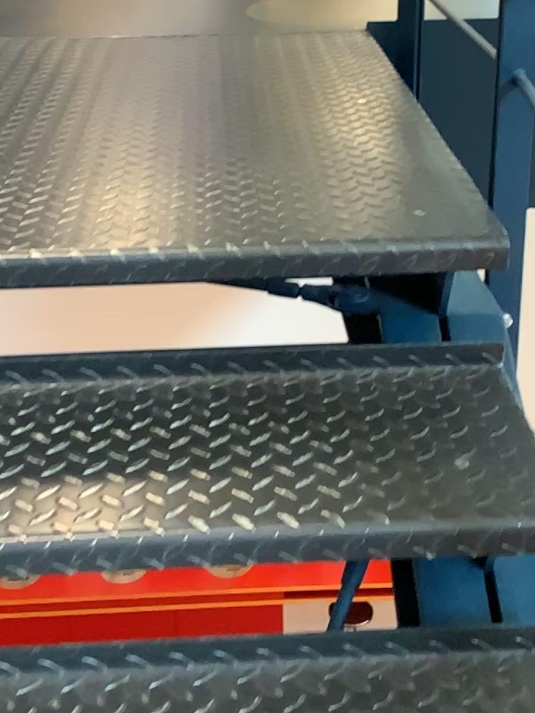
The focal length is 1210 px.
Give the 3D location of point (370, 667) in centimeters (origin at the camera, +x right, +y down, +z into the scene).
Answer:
(10, 31, 127)

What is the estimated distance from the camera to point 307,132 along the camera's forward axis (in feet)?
6.07

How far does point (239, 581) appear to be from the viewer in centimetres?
125

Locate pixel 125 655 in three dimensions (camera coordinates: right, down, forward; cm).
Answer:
(-14, 30, 126)

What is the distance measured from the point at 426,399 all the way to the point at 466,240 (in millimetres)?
196

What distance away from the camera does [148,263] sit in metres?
1.36

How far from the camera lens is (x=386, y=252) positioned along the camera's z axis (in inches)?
55.6

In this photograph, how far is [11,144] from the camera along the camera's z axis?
1.80 meters

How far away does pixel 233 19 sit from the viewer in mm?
2702

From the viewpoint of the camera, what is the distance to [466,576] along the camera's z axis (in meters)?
1.31

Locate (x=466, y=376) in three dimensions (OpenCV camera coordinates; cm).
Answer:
(24, 2, 145)

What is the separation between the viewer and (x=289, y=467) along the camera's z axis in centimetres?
130

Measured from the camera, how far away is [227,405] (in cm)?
141
